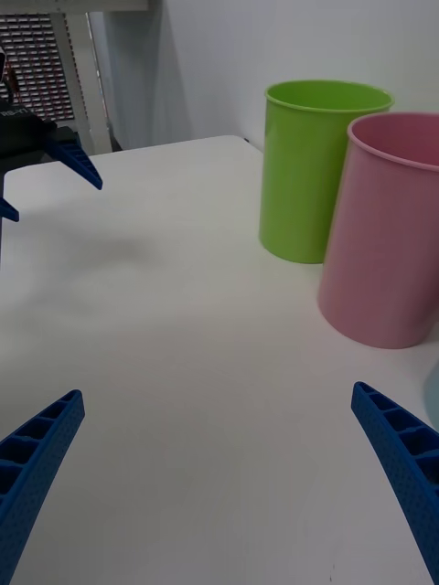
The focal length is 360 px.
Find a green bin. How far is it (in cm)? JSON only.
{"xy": [315, 173], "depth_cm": 45.3}
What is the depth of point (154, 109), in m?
1.727
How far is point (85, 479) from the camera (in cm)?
31.9
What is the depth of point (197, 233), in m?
0.617
